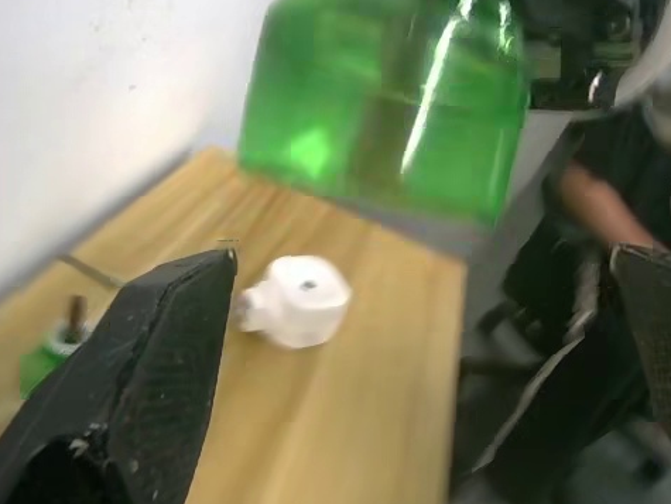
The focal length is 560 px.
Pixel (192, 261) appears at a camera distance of 9 cm.
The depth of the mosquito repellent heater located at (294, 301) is 38 cm.
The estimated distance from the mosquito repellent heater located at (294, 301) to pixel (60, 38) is 20 cm.
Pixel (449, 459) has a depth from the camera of 36 cm.
